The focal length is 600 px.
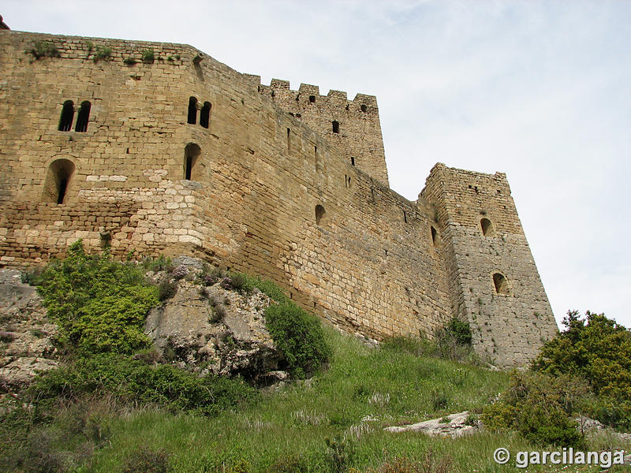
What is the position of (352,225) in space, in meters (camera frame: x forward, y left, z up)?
(17.30, -1.08, 0.33)

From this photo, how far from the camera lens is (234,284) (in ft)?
37.6

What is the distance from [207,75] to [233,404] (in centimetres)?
856

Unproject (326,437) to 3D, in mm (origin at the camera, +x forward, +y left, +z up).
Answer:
(7535, -134, -2529)

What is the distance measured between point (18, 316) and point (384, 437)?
20.6 ft

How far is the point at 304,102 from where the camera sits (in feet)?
90.6

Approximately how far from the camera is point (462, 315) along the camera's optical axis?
18.7 m

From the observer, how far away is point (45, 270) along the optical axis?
431 inches

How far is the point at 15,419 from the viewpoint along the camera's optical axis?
25.8 ft

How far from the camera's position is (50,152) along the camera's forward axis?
12.8m

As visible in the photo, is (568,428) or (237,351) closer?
(568,428)

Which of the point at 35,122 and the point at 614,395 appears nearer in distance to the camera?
the point at 614,395

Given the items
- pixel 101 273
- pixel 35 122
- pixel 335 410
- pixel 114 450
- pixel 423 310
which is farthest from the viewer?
pixel 423 310

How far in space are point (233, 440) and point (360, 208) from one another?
11.1 m

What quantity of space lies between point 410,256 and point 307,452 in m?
12.3

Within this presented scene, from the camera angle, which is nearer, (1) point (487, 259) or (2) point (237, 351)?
(2) point (237, 351)

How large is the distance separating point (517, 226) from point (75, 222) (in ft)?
50.2

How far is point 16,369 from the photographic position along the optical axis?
8.84 metres

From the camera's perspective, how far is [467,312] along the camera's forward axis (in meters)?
18.6

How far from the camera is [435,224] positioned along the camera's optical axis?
21047 millimetres

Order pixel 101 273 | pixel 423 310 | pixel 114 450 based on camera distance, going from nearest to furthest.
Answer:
pixel 114 450 → pixel 101 273 → pixel 423 310

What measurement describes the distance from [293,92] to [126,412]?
70.7ft

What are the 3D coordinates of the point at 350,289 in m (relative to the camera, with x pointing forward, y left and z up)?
(15.87, -0.93, -1.41)
